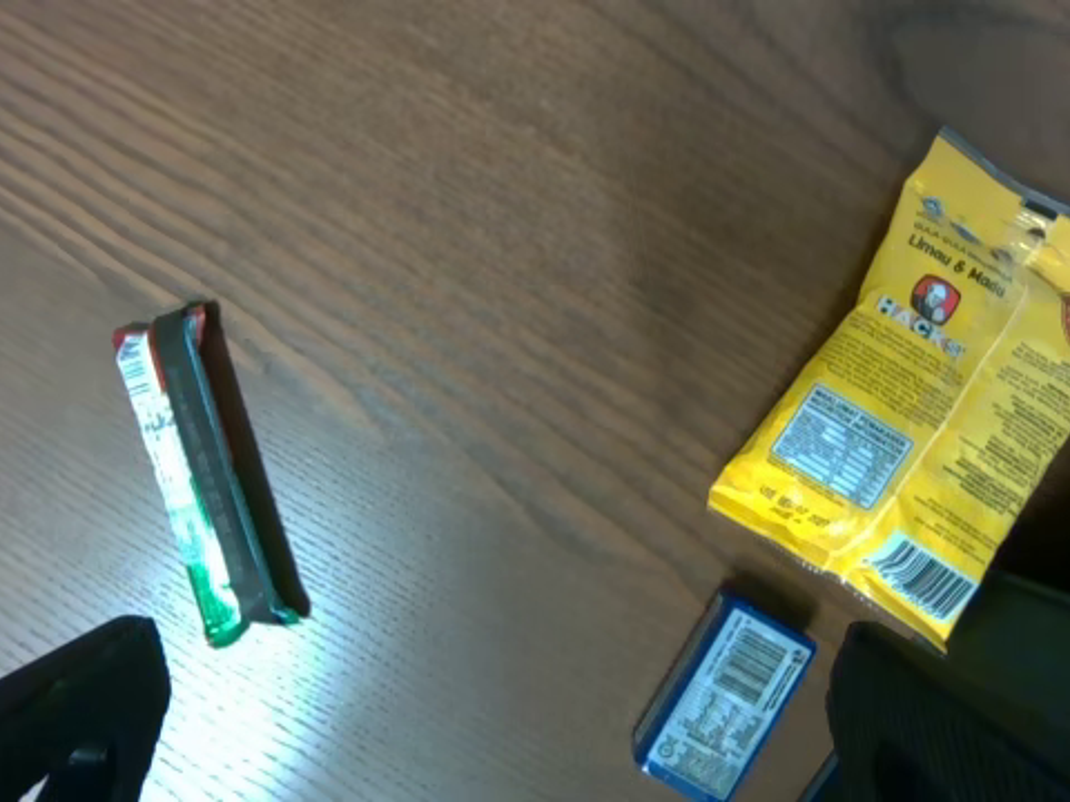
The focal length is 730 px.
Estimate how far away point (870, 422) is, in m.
0.27
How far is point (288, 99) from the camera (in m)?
0.30
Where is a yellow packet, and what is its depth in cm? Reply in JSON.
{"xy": [883, 471], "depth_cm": 27.1}
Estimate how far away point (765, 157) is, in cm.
29.7
